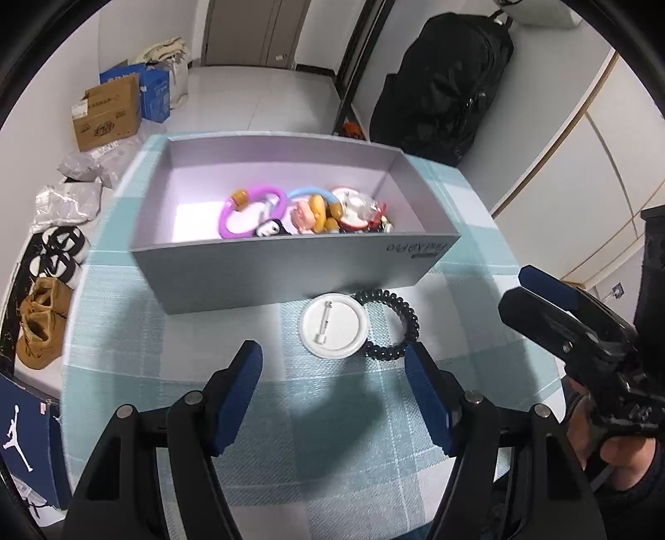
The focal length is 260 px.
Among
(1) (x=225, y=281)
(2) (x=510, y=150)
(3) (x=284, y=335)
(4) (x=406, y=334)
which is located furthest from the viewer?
(2) (x=510, y=150)

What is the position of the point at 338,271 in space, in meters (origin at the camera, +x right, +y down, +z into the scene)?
(0.004, -0.007, 0.142)

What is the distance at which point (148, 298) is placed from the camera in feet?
0.43

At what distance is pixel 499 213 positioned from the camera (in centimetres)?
43.3

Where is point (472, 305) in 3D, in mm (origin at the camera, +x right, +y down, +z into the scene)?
(124, 20, 202)

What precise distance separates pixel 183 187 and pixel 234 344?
0.12 m

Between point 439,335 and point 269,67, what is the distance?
250.1cm

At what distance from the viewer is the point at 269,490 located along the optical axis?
0.321 ft

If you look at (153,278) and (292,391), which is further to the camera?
(292,391)

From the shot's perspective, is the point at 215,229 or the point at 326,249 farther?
the point at 215,229

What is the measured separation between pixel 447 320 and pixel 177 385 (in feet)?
0.63

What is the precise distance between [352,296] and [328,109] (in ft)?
5.08

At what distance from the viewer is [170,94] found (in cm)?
83.8

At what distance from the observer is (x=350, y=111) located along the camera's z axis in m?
1.19

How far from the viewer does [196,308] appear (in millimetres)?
133

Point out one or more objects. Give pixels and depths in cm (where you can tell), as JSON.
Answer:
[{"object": "white badge", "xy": [335, 324], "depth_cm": 15.2}, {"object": "open grey box", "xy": [266, 269], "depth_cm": 12.0}, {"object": "purple ring", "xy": [245, 211]}, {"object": "checked cloth", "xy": [332, 448], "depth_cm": 11.9}, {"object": "Jordan jumpman logo", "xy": [14, 437]}, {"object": "black bead bracelet", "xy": [394, 328]}]

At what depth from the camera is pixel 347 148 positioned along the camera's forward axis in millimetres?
175

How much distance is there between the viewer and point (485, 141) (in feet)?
1.33
